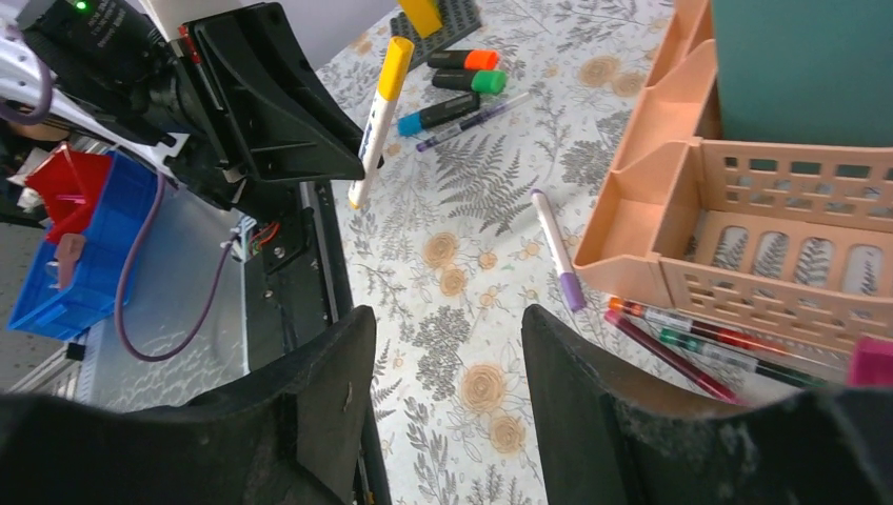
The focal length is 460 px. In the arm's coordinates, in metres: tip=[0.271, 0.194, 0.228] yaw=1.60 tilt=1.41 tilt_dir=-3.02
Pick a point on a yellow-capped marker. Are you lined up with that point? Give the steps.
Yellow-capped marker: at (398, 57)
Going straight down, the gripper lands at: (608, 418)
Gap right in the image ≈ -0.025 m
Gap up in the image ≈ 0.138 m
Image right, in the arm's axes = (cos(yaw), sin(yaw)) = (cos(1.60), sin(1.60)) = (-0.029, 1.000)
Image up, in the arm's axes = (-sin(yaw), cos(yaw)) = (-1.000, -0.029)
Move = gap right · image right + gap up · image up = -0.025 · (-0.029, 1.000) + 0.138 · (-1.000, -0.029) = (-0.137, -0.029) m
Target = tip + move = (0.271, 0.194) + (-0.137, -0.029) = (0.134, 0.165) m
Distance to move = √((-0.137)² + (-0.029)²) = 0.140 m
Lined up (within 0.02 m)? 0.140 ≥ 0.02, so no
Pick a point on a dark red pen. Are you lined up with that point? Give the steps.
Dark red pen: at (674, 360)
Going straight down, the gripper lands at: (608, 418)
Gap right in the image ≈ 0.051 m
Gap up in the image ≈ 0.033 m
Image right, in the arm's axes = (cos(yaw), sin(yaw)) = (cos(1.60), sin(1.60)) = (-0.029, 1.000)
Image up, in the arm's axes = (-sin(yaw), cos(yaw)) = (-1.000, -0.029)
Move = gap right · image right + gap up · image up = 0.051 · (-0.029, 1.000) + 0.033 · (-1.000, -0.029) = (-0.034, 0.050) m
Target = tip + move = (0.271, 0.194) + (-0.034, 0.050) = (0.237, 0.244) m
Distance to move = √((-0.034)² + 0.050²) = 0.060 m
Lined up (within 0.02 m)? 0.060 ≥ 0.02, so no
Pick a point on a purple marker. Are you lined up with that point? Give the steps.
Purple marker: at (569, 279)
Going straight down, the gripper lands at: (608, 418)
Gap right in the image ≈ -0.011 m
Gap up in the image ≈ 0.106 m
Image right, in the arm's axes = (cos(yaw), sin(yaw)) = (cos(1.60), sin(1.60)) = (-0.029, 1.000)
Image up, in the arm's axes = (-sin(yaw), cos(yaw)) = (-1.000, -0.029)
Move = gap right · image right + gap up · image up = -0.011 · (-0.029, 1.000) + 0.106 · (-1.000, -0.029) = (-0.106, -0.014) m
Target = tip + move = (0.271, 0.194) + (-0.106, -0.014) = (0.165, 0.180) m
Distance to move = √((-0.106)² + (-0.014)²) = 0.107 m
Lined up (within 0.02 m)? 0.107 ≥ 0.02, so no
